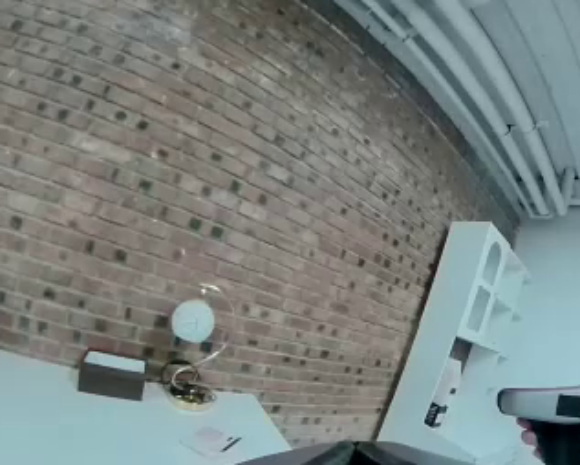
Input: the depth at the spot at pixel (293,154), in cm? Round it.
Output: 114
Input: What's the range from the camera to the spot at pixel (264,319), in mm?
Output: 1074
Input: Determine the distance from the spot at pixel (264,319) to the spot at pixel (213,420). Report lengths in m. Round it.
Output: 0.43
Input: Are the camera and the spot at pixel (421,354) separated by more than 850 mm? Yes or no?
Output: yes
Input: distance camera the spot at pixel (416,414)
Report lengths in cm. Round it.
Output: 113
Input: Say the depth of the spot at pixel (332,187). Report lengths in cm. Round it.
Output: 122
